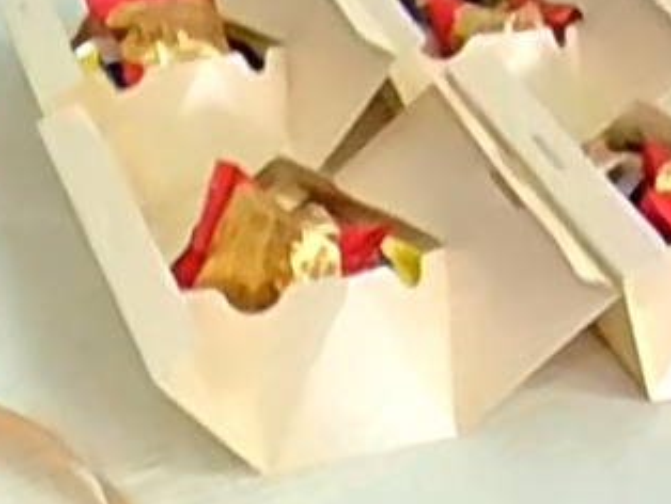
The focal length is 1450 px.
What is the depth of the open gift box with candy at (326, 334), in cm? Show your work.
Opposite edges: (104, 279), (606, 279)
Real size ≈ 17.5 cm
Size in the image = 606 − 104 = 502 px
Depth = focal length × real size ÷ size in the image = 1450 × 17.5 ÷ 502 = 50.5 cm
